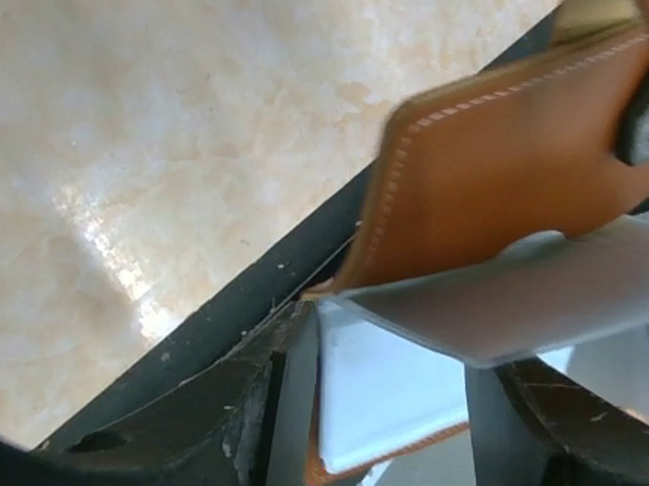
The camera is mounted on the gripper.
**Note to self: check how much farther pixel (508, 51) is from the camera than pixel (437, 273).**
Depth difference is 39.0cm.

**Which of pixel (566, 229) and pixel (145, 103) is at the front, depth-wise?**
It looks like pixel (566, 229) is nearer.

**Measured from the camera, is pixel (140, 158) farther than pixel (286, 360)? Answer yes or no.**
yes

**How far from the camera would you say pixel (518, 449) is?**
That's 8.2cm.

